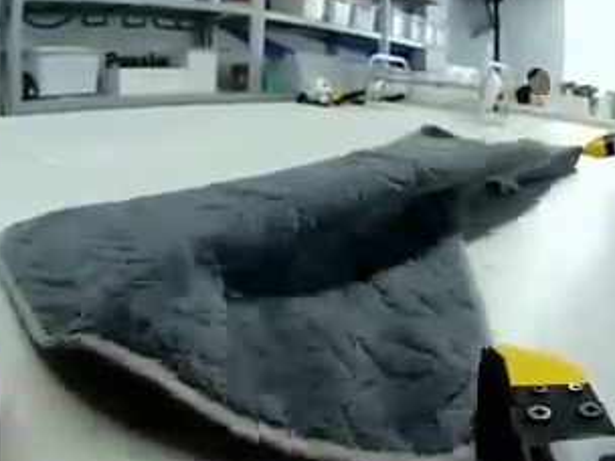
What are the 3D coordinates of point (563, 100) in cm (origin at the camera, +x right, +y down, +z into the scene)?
(225.7, -99.7, 310.6)

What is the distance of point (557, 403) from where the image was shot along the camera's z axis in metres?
0.082

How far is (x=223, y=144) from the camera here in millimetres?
584

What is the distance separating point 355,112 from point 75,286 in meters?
1.157

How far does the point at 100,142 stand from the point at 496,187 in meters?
0.530

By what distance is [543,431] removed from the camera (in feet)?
0.245

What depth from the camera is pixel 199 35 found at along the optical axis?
9.462 ft

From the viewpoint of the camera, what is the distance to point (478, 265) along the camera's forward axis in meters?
0.252

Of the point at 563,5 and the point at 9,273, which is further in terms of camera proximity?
the point at 563,5

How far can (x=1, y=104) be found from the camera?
2004 mm

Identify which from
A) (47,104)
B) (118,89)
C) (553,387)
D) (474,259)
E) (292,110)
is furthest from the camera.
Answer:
(118,89)

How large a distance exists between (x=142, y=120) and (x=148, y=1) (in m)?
1.555

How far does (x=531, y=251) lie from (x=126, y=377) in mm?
261

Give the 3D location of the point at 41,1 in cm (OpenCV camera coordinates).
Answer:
(-132.4, -114.0, 163.1)

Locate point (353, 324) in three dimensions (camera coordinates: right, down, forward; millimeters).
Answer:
(20, 40, 178)

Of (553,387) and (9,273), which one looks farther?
(9,273)

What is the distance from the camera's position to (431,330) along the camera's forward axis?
0.178 meters

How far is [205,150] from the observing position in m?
0.538

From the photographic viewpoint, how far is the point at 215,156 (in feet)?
1.626

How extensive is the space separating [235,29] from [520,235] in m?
3.243

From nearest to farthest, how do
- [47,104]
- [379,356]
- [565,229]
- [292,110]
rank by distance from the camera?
[379,356] → [565,229] → [292,110] → [47,104]

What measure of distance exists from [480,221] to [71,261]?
0.980 feet

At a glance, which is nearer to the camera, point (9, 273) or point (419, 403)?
point (419, 403)
